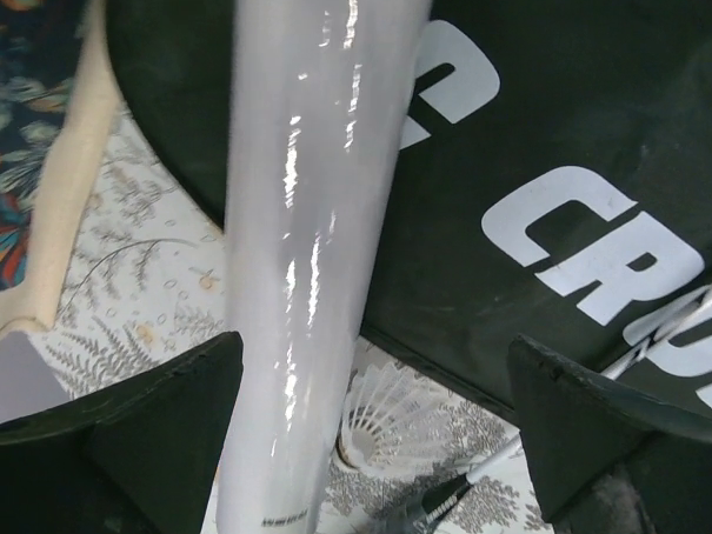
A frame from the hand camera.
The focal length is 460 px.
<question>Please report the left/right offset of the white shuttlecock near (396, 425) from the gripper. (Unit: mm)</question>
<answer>right 13</answer>
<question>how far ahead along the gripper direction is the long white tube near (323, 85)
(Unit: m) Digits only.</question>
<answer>0.061</answer>
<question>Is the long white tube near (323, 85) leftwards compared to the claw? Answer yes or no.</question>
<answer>Yes</answer>
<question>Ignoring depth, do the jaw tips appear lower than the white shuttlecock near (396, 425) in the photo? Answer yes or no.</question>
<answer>No</answer>
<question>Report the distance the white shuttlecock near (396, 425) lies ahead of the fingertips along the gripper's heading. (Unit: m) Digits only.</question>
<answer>0.036</answer>
